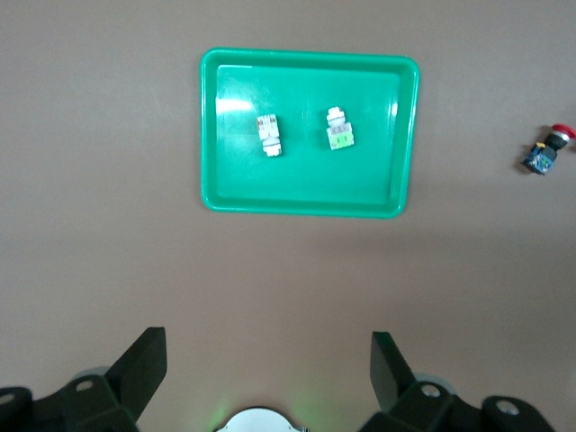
Operator: How far back from the spot at pixel (355, 99) is the spot at pixel (368, 351) along the optical axis? Use a full sentence.
Robot: Behind the spot at pixel (355, 99), at a greater camera distance, sits the spot at pixel (368, 351), by 0.108 m.
Operator: Estimate the camera's range to the spot at pixel (414, 211). Use a full sentence.
Robot: Judging by eye, the spot at pixel (414, 211) is 0.609 m from the camera.
Operator: Compute the depth of the spot at pixel (14, 188) in camera coordinates. Use a full sentence.
Robot: Judging by eye, the spot at pixel (14, 188) is 0.591 m from the camera.
Operator: need distance the spot at pixel (414, 211) to the spot at pixel (482, 366)
Use a full sentence.
Robot: The Euclidean distance from the spot at pixel (414, 211) to the spot at pixel (482, 366) measures 0.352 m.
Operator: How far away from the viewer does the spot at pixel (312, 209) sit? Use a full sentence.
Robot: The range from the camera to the spot at pixel (312, 209) is 0.588 m.
Operator: Distance of the spot at pixel (526, 387) from the lens? Use a full sentence.
Robot: The spot at pixel (526, 387) sits 0.693 m from the camera.
Operator: Checking: how far is the spot at pixel (482, 366) from my camera right now? Use a full sentence.
Robot: Along the camera's viewing axis, the spot at pixel (482, 366) is 0.681 m out.
